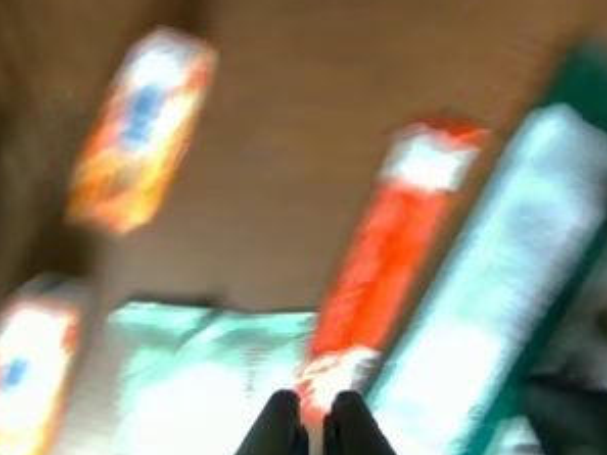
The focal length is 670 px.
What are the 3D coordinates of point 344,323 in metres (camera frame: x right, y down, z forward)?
(0.020, 0.046, 0.324)

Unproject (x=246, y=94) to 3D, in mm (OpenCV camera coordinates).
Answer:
(-27, -62, 309)

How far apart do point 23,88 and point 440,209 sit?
20.3cm

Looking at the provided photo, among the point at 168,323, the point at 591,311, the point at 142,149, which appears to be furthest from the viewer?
the point at 591,311

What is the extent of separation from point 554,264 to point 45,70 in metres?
0.261

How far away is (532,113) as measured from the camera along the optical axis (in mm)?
331

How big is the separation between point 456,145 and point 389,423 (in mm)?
140

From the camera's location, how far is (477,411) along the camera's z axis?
1.101 ft

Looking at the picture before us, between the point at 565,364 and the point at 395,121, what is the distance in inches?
6.04

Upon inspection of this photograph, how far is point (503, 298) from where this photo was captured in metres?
0.328

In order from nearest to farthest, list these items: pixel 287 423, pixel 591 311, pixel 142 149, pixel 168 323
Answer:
pixel 287 423
pixel 142 149
pixel 168 323
pixel 591 311

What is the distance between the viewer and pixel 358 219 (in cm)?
32.2

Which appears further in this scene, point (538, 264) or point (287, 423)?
point (538, 264)

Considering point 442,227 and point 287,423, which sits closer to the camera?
point 287,423

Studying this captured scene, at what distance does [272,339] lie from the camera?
0.313 metres

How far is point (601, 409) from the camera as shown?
0.927 ft

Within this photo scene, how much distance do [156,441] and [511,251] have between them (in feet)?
0.614

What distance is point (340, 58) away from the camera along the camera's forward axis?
314 millimetres

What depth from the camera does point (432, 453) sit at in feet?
1.096

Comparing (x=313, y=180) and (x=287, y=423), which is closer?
(x=287, y=423)

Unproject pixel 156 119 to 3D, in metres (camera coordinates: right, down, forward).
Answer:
(-0.056, -0.042, 0.254)

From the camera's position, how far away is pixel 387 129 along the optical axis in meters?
0.320

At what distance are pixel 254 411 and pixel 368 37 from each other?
18.2cm
